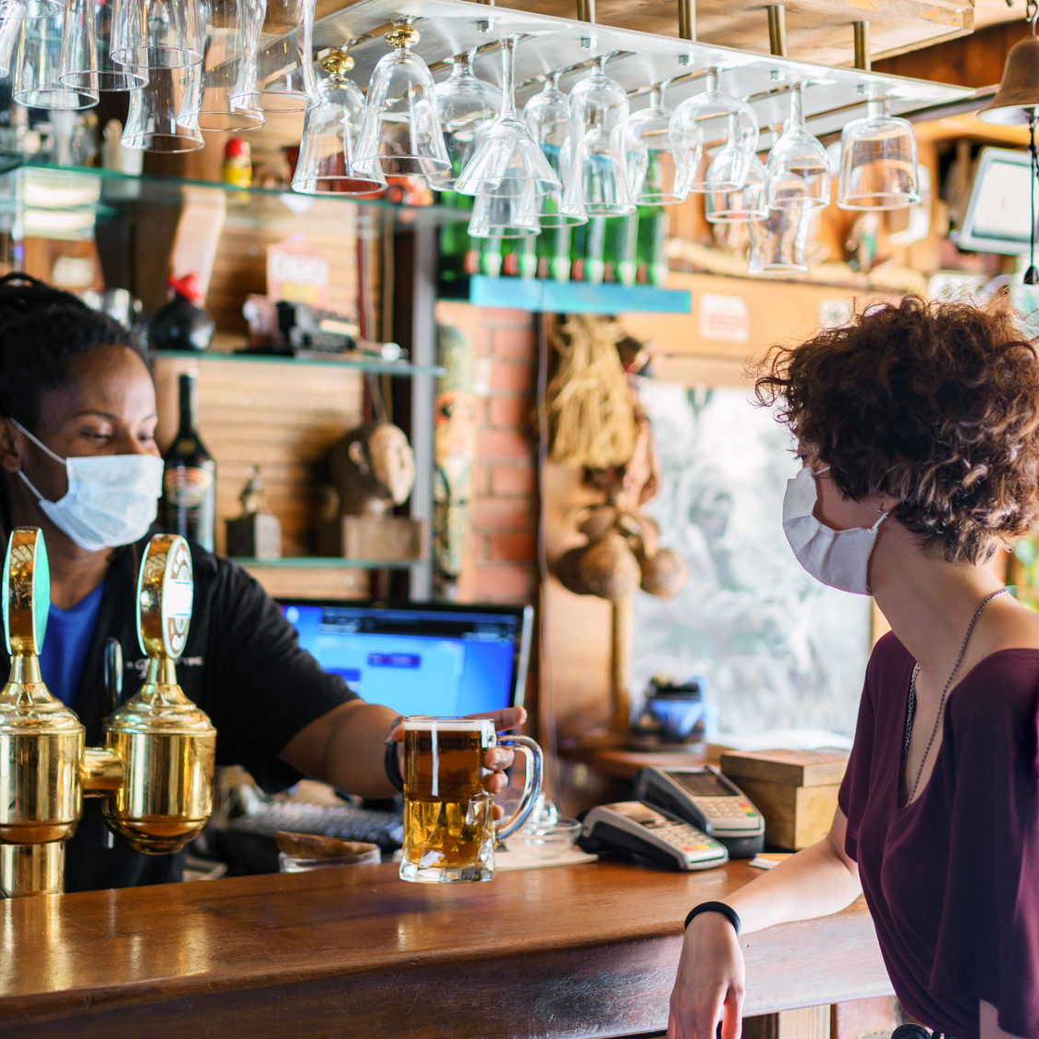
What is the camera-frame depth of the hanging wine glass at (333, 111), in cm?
177.9
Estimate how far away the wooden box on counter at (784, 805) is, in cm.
202.0
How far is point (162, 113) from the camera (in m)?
1.624
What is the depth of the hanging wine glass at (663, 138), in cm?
194.5
